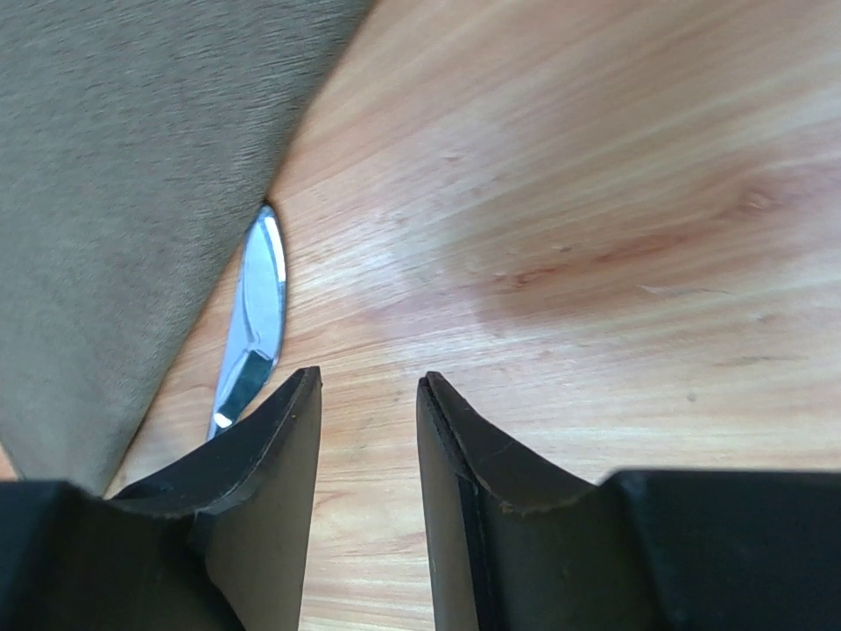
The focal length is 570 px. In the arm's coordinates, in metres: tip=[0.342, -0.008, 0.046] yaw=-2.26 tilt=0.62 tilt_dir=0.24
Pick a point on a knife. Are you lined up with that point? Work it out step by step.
Knife: pixel (253, 344)
Going straight down, the gripper lands at: (419, 323)
Offset right in the image: about -0.070 m
Offset up in the image: about -0.030 m
Image right, in the arm's axes = (cos(yaw), sin(yaw)) = (cos(-2.26), sin(-2.26)) = (-0.636, -0.772)
Image up, in the arm's axes = (-sin(yaw), cos(yaw)) = (0.772, -0.636)
Move = offset right * image right + offset up * image up = -0.070 * (-0.636, -0.772) + (-0.030) * (0.772, -0.636) = (0.021, 0.073) m
Target = tip + move = (0.342, -0.008) + (0.021, 0.073) = (0.363, 0.065) m
Distance to move = sqrt(0.021^2 + 0.073^2) = 0.076 m
Lined up (within 0.02 m)? 0.076 >= 0.02, so no
